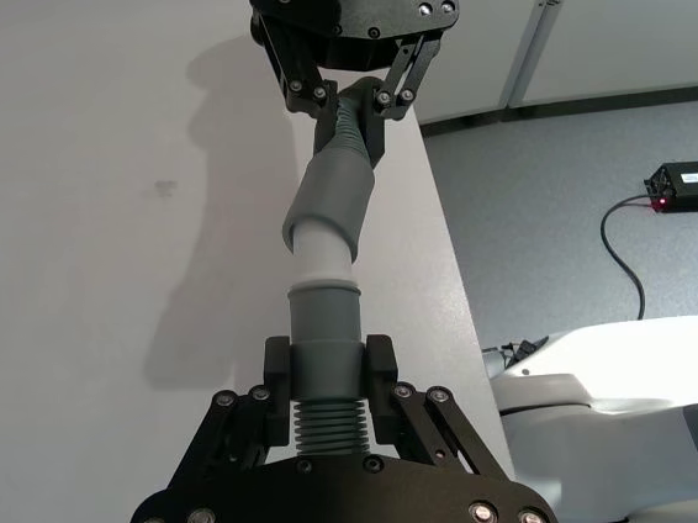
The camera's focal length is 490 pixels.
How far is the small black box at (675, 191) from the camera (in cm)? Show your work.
Actual size ≈ 10.9 cm
Opposite edges: (674, 163), (677, 212)
Size in the image = √((677 - 674)² + (212 - 163)²) = 49 px
Distance = focal length × actual size / size in the image = 490 × 10.9 / 49 = 109.0 cm
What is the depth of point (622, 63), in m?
1.07
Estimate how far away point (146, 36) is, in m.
0.39
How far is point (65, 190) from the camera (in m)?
0.32
